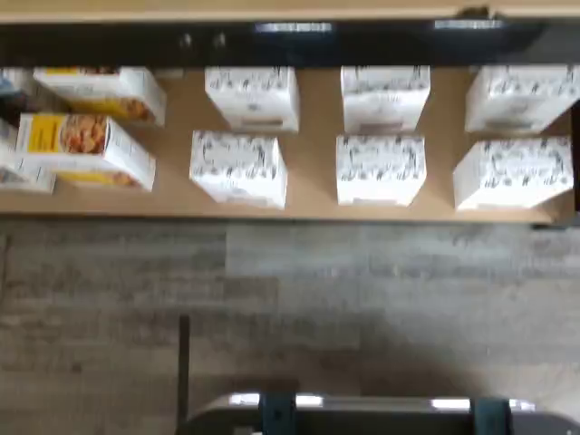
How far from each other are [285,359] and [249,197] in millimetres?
300

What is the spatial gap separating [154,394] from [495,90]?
749 millimetres

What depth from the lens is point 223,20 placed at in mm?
303

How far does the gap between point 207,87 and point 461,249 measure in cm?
51.7

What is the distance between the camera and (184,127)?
0.983 meters

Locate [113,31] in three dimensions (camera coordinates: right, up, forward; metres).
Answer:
(-0.107, 0.114, 0.320)

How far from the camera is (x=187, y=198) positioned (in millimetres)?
963

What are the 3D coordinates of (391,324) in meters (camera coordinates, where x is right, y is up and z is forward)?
(0.165, -0.171, 0.960)

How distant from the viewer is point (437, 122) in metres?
0.932

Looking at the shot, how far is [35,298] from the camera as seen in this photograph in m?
1.024

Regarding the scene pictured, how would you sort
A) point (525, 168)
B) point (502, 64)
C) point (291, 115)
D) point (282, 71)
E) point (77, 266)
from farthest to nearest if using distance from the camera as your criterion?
1. point (77, 266)
2. point (291, 115)
3. point (282, 71)
4. point (525, 168)
5. point (502, 64)

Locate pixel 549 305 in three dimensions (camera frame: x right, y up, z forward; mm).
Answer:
(431, -134, 942)

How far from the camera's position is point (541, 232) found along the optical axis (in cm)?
96.2

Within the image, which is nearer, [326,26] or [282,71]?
[326,26]

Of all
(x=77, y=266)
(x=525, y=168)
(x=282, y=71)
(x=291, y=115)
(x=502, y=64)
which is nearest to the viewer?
(x=502, y=64)

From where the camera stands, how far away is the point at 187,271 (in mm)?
1007

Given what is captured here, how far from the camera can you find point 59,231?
1.041m

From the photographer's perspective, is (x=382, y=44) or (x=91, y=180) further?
(x=91, y=180)

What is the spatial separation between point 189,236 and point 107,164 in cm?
25.3

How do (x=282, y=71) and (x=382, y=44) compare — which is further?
(x=282, y=71)

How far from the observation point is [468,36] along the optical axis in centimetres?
31.1

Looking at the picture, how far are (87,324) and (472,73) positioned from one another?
0.817 m

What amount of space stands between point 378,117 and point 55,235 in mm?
640
